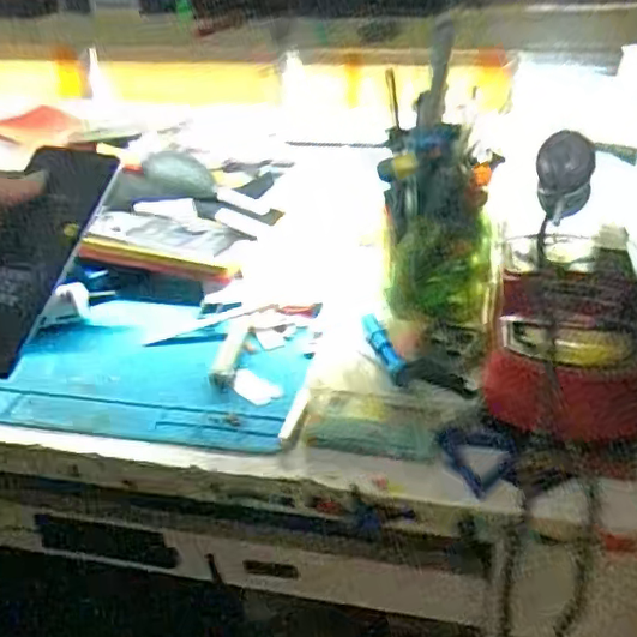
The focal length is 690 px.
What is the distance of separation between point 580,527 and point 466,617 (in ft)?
0.506

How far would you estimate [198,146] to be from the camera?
77.1cm

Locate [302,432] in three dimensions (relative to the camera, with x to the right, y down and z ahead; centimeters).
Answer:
(-1.0, 7.0, 42.7)

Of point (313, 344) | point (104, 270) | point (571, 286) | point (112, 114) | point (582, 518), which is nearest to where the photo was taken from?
point (582, 518)

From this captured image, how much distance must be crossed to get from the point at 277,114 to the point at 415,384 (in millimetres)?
311

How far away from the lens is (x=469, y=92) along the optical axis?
0.480 meters

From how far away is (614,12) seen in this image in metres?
0.452

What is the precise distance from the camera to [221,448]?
16.91 inches

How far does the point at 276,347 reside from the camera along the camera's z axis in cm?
52.0

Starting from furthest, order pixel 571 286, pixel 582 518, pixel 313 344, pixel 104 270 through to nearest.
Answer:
pixel 104 270 → pixel 313 344 → pixel 571 286 → pixel 582 518

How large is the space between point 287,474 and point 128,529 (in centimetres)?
17.7

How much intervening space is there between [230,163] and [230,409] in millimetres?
397

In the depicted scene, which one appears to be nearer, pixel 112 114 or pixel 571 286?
pixel 571 286

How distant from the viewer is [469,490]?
1.279 feet

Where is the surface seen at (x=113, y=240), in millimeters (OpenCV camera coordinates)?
(-179, -68, 609)

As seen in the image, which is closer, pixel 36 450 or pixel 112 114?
pixel 36 450

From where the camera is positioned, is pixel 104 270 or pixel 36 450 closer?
pixel 36 450

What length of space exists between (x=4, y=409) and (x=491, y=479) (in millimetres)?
315

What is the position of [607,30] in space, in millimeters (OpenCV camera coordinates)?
(195, -194, 465)

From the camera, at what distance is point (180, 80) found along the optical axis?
1.895 feet

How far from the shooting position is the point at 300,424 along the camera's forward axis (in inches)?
16.92

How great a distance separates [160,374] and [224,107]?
248mm

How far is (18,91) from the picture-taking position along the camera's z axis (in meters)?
0.595
